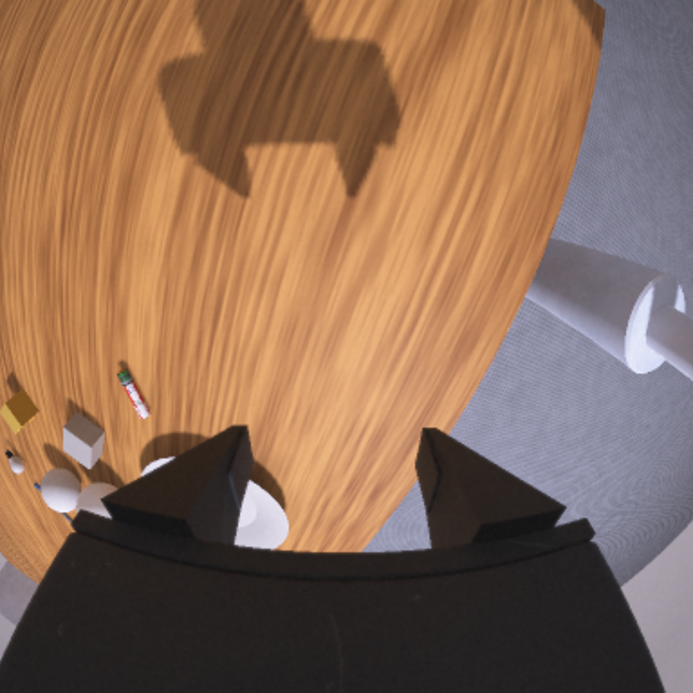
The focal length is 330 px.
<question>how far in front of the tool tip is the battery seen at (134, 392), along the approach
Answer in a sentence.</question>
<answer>Along where the gripper points, the separation between its tips and the battery seen at (134, 392) is 4.5 inches.</answer>
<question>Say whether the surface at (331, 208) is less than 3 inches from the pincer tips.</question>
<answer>No.</answer>
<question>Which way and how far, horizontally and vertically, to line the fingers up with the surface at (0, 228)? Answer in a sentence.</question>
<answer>To aim the arm at the surface at (0, 228), jog it 12.3 inches to the left and 3.9 inches up.</answer>
